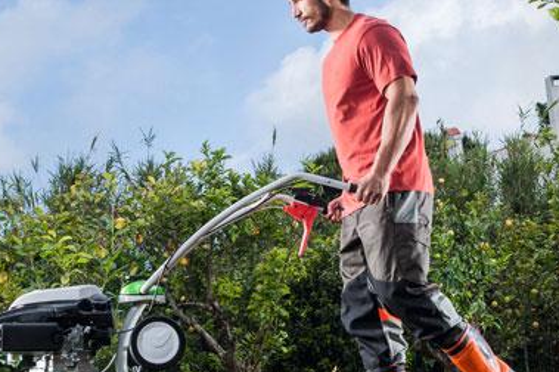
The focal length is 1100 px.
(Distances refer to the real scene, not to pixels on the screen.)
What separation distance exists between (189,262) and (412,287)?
3191mm

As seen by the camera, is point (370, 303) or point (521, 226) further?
point (521, 226)

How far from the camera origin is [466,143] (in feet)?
43.0

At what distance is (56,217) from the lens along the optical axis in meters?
7.57

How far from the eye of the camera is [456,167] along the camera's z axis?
11.5 m

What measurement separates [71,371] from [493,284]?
4.17 metres

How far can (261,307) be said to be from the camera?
7335 mm

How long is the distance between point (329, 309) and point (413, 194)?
4135 millimetres

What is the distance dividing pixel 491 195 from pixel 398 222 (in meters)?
7.28

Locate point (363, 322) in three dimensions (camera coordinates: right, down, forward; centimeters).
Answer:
(35, 57, 461)

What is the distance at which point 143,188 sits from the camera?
304 inches

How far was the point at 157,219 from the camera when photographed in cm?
730

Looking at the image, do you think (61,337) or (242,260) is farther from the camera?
(242,260)

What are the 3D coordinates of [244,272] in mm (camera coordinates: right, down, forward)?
(-239, 589, 7543)

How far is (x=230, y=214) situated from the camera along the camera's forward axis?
520 centimetres

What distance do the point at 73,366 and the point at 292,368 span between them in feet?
11.2

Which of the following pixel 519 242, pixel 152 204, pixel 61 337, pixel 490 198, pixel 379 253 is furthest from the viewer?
pixel 490 198

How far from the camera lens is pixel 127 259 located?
7353 millimetres

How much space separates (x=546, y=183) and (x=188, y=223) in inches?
173

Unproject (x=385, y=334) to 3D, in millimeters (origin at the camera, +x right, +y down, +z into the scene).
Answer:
(443, 620, 4569)

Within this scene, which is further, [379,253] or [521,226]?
[521,226]

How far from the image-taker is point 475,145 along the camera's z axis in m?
12.7

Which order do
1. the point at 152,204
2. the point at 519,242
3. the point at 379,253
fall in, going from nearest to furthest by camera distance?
the point at 379,253 → the point at 152,204 → the point at 519,242
